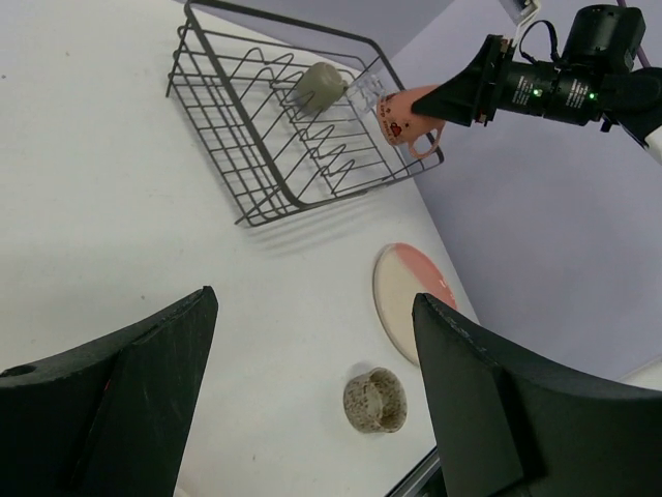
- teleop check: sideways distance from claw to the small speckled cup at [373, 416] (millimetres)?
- 58 millimetres to the right
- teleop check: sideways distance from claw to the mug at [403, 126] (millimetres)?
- 100 millimetres to the right
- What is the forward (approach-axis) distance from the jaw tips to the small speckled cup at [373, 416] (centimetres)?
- 7.4 centimetres
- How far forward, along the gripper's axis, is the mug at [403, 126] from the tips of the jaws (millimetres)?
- 394 millimetres
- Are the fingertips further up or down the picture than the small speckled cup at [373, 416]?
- up
